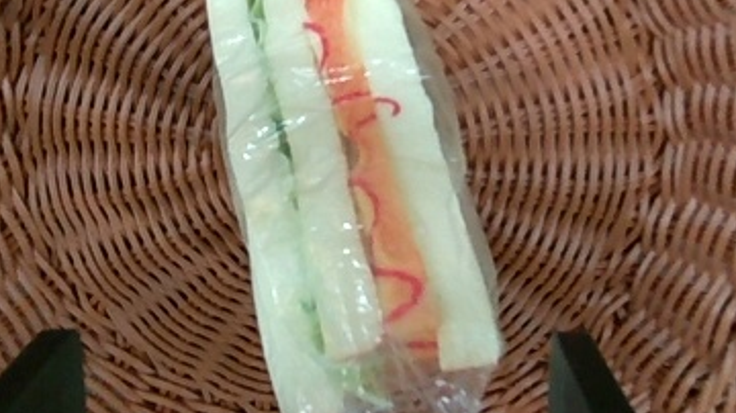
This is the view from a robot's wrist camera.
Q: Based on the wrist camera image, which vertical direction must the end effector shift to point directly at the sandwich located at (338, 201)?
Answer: Up.
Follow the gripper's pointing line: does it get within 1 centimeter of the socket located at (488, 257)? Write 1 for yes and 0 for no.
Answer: Socket not found.
